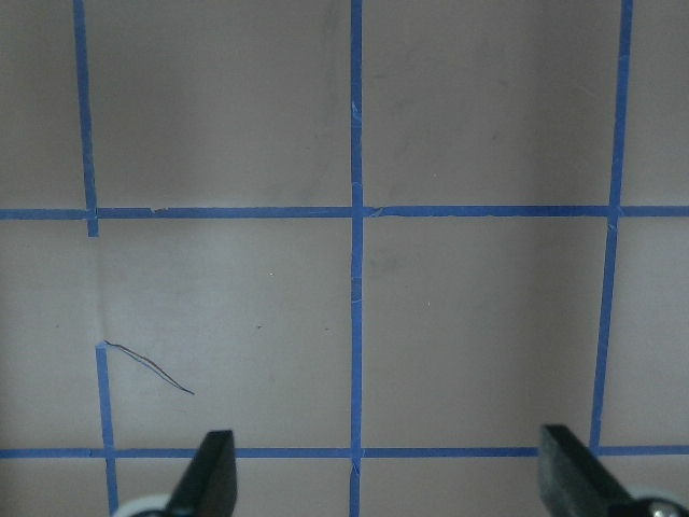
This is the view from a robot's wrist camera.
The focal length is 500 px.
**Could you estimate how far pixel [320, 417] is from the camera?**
0.496 m

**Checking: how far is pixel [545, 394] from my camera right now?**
0.492 m

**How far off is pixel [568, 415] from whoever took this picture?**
0.496 m

